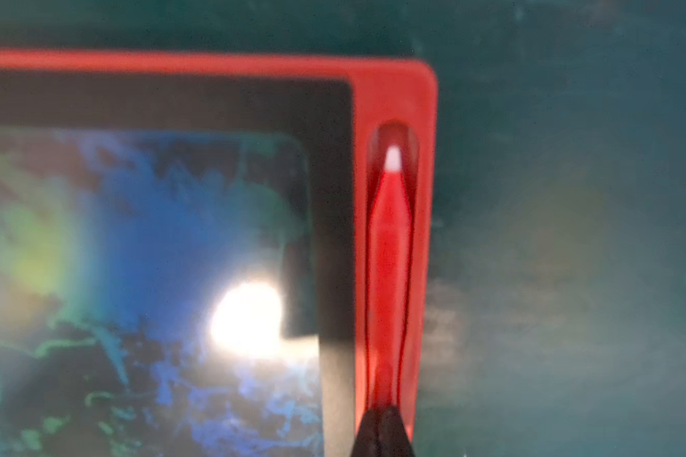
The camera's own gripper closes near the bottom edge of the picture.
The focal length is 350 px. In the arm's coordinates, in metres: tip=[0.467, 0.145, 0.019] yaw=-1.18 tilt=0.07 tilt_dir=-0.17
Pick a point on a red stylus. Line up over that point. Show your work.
Red stylus: at (388, 251)
Spot straight below the gripper: (375, 420)
Gap right in the image ≈ 0.002 m
Gap up in the image ≈ 0.052 m
Image right, in the arm's axes = (cos(yaw), sin(yaw)) = (cos(-1.18), sin(-1.18)) = (0.381, -0.925)
Image up, in the arm's axes = (-sin(yaw), cos(yaw)) = (0.925, 0.381)
Move = gap right × image right + gap up × image up = 0.002 × (0.381, -0.925) + 0.052 × (0.925, 0.381) = (0.049, 0.018) m
New position = tip + move = (0.467, 0.145) + (0.049, 0.018) = (0.516, 0.163) m
Length of the move = √(0.049² + 0.018²) = 0.052 m
Lined up before moving (within 0.02 m)? 0.052 ≥ 0.02, so no
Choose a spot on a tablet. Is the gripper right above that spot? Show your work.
Tablet: at (123, 207)
Spot straight below the gripper: (375, 420)
Gap right in the image ≈ -0.053 m
Gap up in the image ≈ 0.061 m
Image right, in the arm's axes = (cos(yaw), sin(yaw)) = (cos(-1.18), sin(-1.18)) = (0.381, -0.925)
Image up, in the arm's axes = (-sin(yaw), cos(yaw)) = (0.925, 0.381)
Move = gap right × image right + gap up × image up = -0.053 × (0.381, -0.925) + 0.061 × (0.925, 0.381) = (0.036, 0.072) m
New position = tip + move = (0.467, 0.145) + (0.036, 0.072) = (0.503, 0.217) m
Length of the move = √(0.036² + 0.072²) = 0.080 m
Lined up (within 0.02 m)? 0.080 ≥ 0.02, so no
